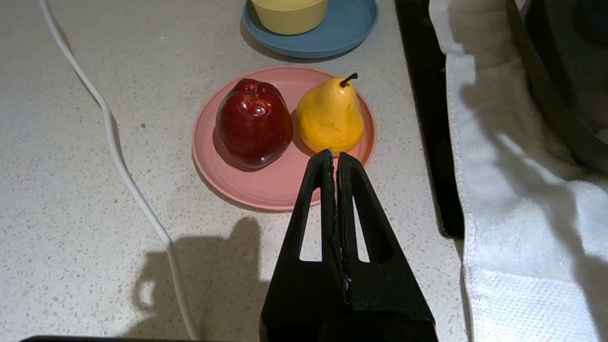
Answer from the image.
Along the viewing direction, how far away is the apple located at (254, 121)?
30 centimeters
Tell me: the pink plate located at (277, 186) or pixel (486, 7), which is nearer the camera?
the pink plate located at (277, 186)
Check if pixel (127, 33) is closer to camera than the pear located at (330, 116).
nope
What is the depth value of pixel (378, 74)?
46 centimeters
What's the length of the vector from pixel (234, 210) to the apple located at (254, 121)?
10 centimeters
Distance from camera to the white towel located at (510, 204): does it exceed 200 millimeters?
yep
